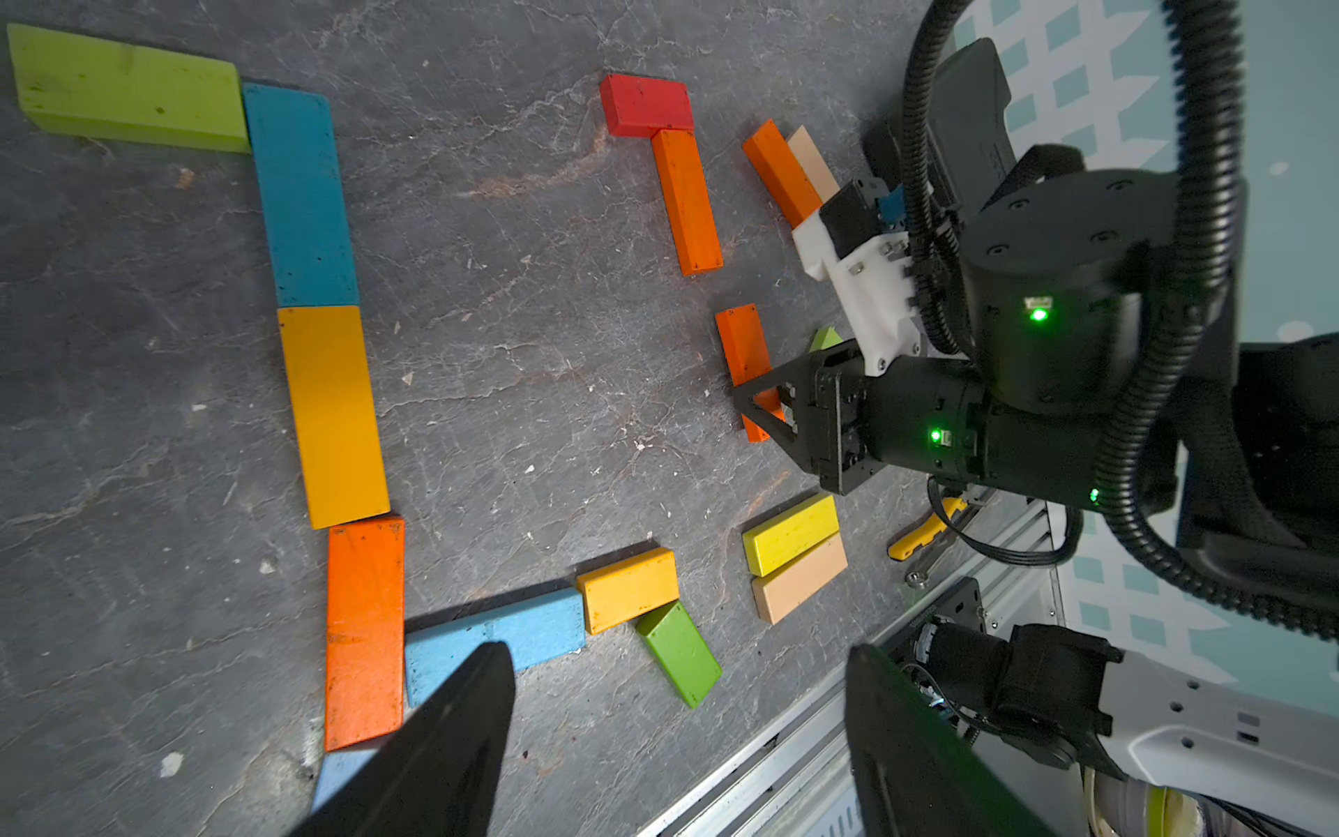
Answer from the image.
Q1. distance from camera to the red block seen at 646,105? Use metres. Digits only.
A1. 0.304

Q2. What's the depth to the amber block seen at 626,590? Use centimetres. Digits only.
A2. 27.4

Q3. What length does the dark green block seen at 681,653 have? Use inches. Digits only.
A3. 2.5

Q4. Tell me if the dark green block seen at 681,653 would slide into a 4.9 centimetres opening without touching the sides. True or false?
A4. True

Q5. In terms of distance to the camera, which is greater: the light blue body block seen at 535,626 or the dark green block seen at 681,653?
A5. dark green block

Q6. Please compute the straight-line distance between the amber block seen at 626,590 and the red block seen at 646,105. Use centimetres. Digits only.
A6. 28.6

